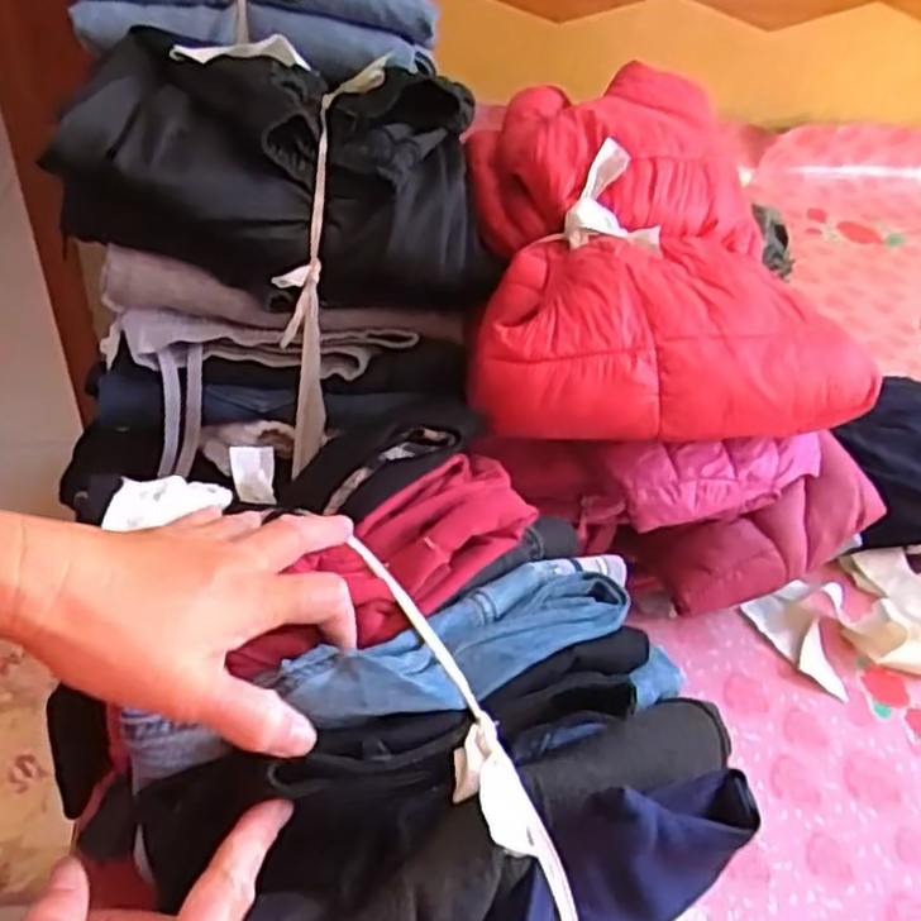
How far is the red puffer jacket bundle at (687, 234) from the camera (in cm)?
64.6
